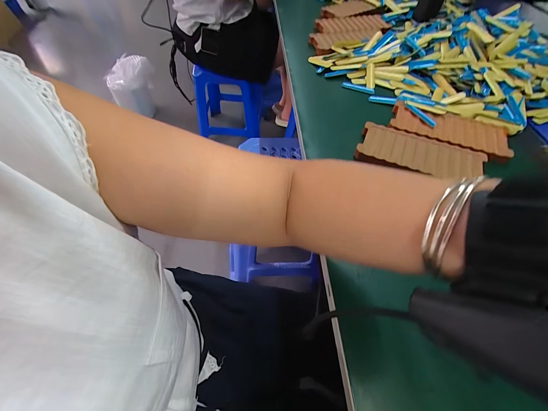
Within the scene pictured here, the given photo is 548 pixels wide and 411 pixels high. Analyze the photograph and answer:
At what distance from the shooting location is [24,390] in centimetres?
13.1

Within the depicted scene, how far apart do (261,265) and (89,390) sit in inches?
27.13

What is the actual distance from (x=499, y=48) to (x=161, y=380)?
2.380 feet

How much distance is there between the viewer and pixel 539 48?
18.84 inches

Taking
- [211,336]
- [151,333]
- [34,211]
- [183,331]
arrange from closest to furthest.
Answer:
[34,211]
[151,333]
[183,331]
[211,336]

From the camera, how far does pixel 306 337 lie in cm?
37.2

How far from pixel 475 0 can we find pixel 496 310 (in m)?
0.980

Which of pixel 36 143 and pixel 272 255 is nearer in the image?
pixel 36 143

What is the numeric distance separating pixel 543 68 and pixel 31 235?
2.443 ft

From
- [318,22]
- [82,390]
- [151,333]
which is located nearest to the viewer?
[82,390]

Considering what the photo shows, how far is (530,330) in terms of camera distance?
10.7cm

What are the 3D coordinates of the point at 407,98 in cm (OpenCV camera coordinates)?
(23.4, -18.7, 44.0)

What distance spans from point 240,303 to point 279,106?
1164 mm

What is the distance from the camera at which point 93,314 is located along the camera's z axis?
0.488 ft

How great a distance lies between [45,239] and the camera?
0.428ft

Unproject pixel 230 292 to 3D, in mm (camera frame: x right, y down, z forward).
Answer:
(-73, 144, 419)

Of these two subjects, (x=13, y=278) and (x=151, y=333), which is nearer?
(x=13, y=278)

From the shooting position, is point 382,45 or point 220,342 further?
point 382,45

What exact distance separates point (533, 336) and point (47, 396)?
240 mm

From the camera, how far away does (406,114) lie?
1.374 ft

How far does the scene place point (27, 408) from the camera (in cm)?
13.2

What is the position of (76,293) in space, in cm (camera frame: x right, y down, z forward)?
(-11.2, 5.0, 14.2)

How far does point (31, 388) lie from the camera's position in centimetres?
13.3
